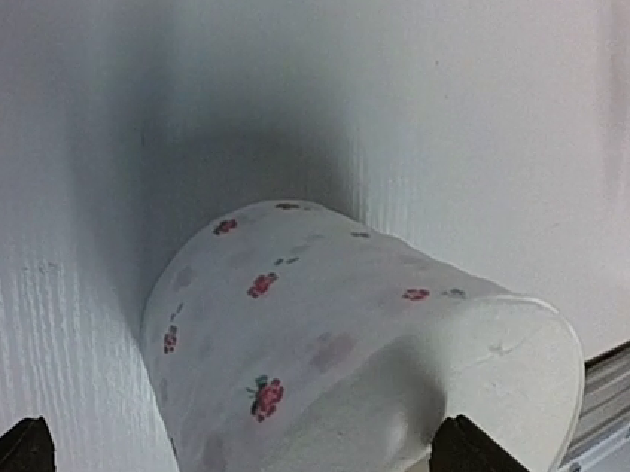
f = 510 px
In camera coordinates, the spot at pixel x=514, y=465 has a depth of 7.9 cm.
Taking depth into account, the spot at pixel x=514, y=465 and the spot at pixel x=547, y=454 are 6.8 cm apart.
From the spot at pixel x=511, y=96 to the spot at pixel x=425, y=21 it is 6.6 cm.
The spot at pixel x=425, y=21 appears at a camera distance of 20.7 cm.
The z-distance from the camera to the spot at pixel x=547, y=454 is 13.2 cm.
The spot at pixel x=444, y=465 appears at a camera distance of 9.6 cm.
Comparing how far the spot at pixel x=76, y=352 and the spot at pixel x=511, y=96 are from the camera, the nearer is the spot at pixel x=76, y=352.
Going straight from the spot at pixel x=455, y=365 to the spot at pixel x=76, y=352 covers 14.5 cm.
